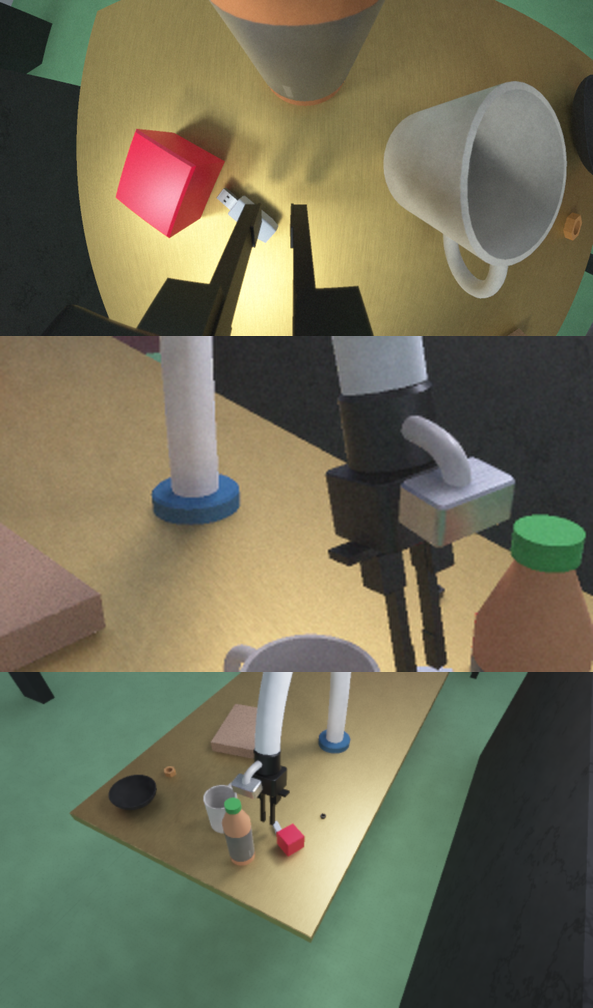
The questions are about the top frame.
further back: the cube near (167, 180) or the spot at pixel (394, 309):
The spot at pixel (394, 309).
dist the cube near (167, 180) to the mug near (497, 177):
186 millimeters.
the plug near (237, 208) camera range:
140 millimeters.
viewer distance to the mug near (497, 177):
109 millimeters.
